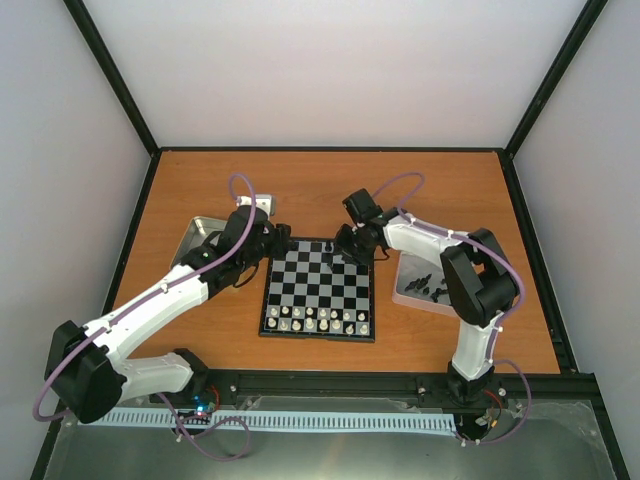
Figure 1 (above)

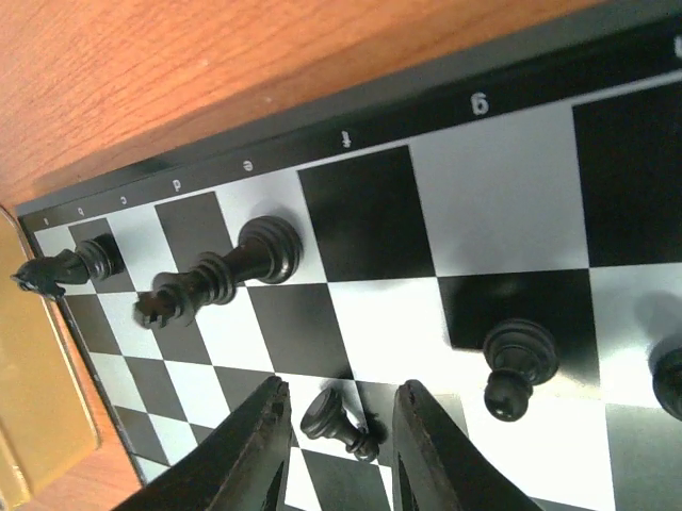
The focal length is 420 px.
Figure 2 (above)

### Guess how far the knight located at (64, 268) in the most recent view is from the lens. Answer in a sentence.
Seen from the camera, the knight located at (64, 268) in the most recent view lies at a depth of 15.5 centimeters.

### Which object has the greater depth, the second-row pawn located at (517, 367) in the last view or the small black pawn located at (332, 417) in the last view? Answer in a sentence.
Of the second-row pawn located at (517, 367) in the last view and the small black pawn located at (332, 417) in the last view, the more distant from the viewpoint is the small black pawn.

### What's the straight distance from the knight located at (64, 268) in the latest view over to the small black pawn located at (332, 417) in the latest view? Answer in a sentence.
The real-world distance between the knight located at (64, 268) in the latest view and the small black pawn located at (332, 417) in the latest view is approximately 11.4 centimeters.

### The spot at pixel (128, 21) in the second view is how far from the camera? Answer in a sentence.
The spot at pixel (128, 21) in the second view lies at roughly 14.2 centimeters from the camera.

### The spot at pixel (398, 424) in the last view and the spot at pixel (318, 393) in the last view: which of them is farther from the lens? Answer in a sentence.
Of the spot at pixel (398, 424) in the last view and the spot at pixel (318, 393) in the last view, the one sitting further away is the spot at pixel (318, 393) in the last view.

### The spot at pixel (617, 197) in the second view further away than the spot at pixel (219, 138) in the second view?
no

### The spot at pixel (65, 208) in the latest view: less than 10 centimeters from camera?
no

